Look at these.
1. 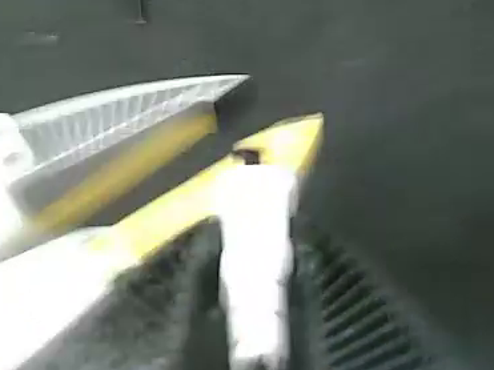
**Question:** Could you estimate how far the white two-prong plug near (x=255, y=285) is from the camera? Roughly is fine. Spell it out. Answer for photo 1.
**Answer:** twelve centimetres

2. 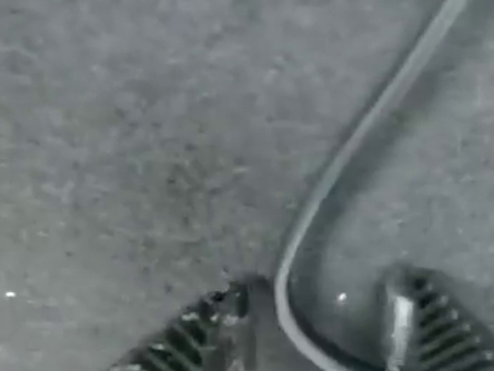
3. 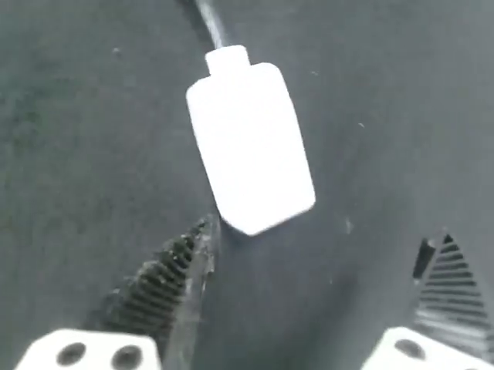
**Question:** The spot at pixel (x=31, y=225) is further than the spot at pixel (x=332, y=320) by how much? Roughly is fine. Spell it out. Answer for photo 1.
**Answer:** five centimetres

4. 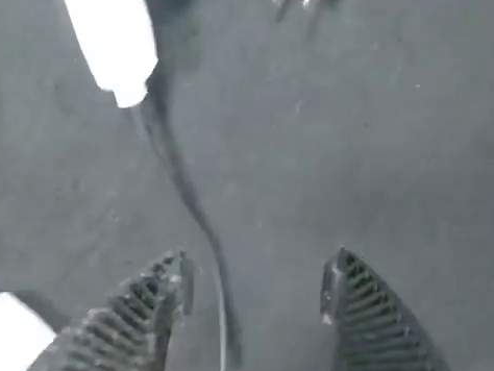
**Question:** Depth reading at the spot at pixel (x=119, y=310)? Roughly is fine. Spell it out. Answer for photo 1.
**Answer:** ten centimetres

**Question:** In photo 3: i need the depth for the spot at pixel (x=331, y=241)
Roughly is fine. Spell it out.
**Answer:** sixteen centimetres

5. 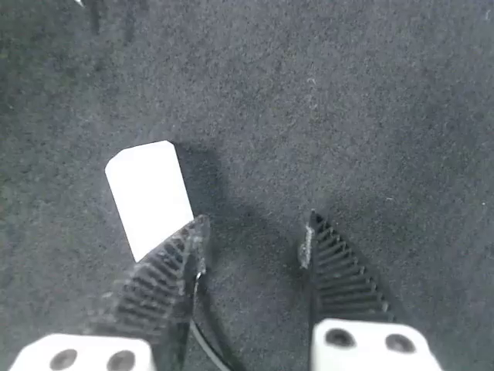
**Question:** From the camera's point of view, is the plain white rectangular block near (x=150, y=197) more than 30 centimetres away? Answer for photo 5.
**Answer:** nope

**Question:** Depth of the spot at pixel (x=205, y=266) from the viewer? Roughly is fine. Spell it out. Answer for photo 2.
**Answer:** thirteen centimetres

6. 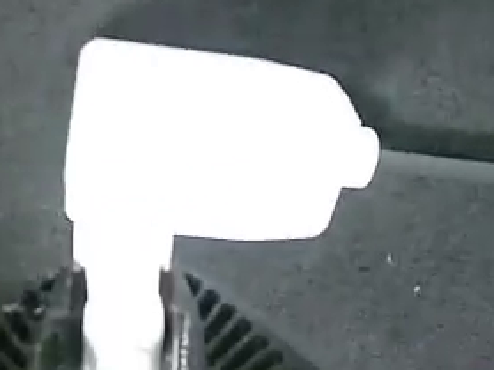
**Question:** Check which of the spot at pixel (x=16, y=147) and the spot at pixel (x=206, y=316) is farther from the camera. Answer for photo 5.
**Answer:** the spot at pixel (x=206, y=316)

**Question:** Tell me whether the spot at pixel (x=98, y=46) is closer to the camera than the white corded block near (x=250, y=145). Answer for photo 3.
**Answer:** yep

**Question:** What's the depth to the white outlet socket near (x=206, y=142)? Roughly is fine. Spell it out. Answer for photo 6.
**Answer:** fourteen centimetres

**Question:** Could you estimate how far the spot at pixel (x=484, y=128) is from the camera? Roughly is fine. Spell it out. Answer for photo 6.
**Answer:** sixteen centimetres

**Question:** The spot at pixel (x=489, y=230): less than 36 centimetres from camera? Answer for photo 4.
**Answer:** yep

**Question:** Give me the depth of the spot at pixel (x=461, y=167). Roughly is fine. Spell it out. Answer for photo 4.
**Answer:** twenty centimetres

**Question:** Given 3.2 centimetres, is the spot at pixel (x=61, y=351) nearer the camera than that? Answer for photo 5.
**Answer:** nope

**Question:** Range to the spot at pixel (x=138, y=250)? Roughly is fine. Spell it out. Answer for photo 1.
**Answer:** thirteen centimetres

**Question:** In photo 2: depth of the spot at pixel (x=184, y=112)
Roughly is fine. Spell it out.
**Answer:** eleven centimetres

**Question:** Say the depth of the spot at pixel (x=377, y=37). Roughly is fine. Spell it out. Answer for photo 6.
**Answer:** fifteen centimetres

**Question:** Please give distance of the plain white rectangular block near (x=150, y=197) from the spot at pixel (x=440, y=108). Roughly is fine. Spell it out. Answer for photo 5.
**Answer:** thirteen centimetres

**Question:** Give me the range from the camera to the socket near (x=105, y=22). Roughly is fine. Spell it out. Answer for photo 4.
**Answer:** fifteen centimetres

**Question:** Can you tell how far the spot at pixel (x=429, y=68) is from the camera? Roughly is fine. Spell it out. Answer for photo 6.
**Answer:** fifteen centimetres

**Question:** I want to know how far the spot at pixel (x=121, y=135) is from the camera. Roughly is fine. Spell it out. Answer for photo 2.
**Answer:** twelve centimetres

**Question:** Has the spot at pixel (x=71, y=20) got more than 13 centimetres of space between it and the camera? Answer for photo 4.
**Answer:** yep

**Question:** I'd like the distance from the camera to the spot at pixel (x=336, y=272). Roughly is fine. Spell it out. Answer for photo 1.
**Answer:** eleven centimetres

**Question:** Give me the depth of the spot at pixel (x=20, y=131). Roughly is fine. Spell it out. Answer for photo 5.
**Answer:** thirteen centimetres

